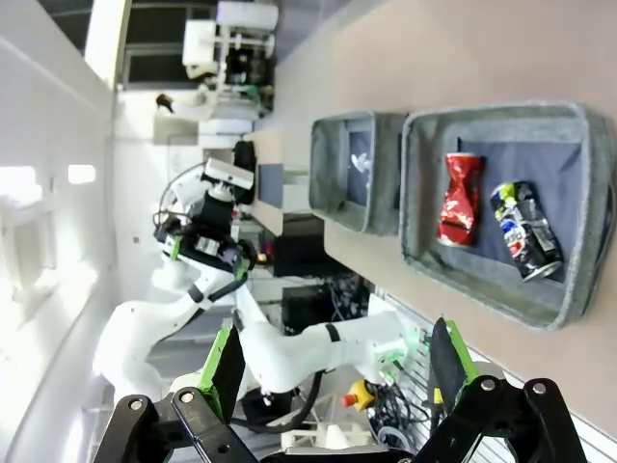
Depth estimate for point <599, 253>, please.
259 mm
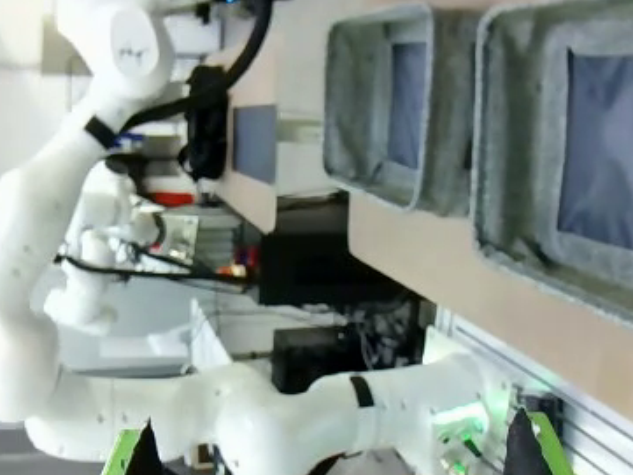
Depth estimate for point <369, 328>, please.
2838 mm
